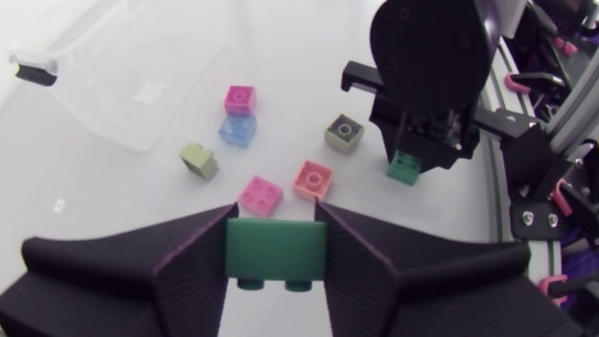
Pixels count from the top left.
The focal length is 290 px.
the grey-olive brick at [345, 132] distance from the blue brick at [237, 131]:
11.7 centimetres
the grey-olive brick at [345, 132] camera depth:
31.4 centimetres
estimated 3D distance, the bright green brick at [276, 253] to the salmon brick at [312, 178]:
19.1 centimetres
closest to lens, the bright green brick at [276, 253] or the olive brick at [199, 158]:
the bright green brick
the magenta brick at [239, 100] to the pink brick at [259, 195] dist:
12.5 centimetres
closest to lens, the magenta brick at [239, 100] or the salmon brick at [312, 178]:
the salmon brick
